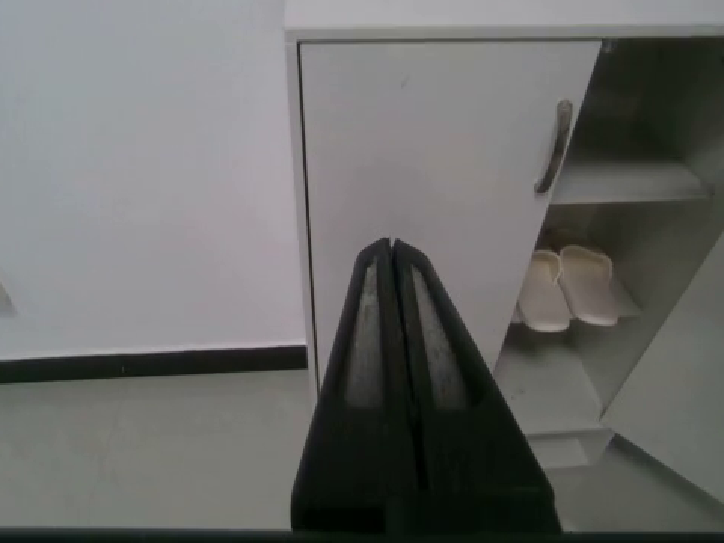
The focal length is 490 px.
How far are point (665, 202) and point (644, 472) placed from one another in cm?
54.6

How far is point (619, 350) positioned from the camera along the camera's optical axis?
796 mm

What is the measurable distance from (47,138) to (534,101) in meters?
0.64

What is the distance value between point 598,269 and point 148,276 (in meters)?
0.74

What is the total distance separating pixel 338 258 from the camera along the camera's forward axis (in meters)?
0.50

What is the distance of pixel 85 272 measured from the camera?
0.84 m

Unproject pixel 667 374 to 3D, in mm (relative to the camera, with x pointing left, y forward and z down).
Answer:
(-430, 704, 146)

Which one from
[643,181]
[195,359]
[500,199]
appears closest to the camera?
[500,199]

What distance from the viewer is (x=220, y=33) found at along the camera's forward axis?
61.9 centimetres

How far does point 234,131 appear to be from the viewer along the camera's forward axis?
2.305ft

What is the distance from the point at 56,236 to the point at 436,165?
658mm

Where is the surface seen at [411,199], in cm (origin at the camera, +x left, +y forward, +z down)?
(-4.6, 46.8, -6.7)

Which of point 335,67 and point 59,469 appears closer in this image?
point 335,67

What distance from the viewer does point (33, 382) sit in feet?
3.30

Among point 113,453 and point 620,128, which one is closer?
point 620,128

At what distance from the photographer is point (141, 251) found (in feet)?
2.70

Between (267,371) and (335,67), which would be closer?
(335,67)

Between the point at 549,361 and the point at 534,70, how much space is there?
65.3 centimetres

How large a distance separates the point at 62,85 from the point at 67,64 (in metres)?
0.03

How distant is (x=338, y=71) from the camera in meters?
0.38

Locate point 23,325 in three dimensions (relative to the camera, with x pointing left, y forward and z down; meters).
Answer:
(0.636, 0.912, 0.100)

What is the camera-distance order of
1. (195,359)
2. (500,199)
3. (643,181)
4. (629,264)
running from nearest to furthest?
(500,199), (643,181), (629,264), (195,359)

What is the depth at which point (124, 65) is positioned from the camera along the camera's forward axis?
0.63 metres
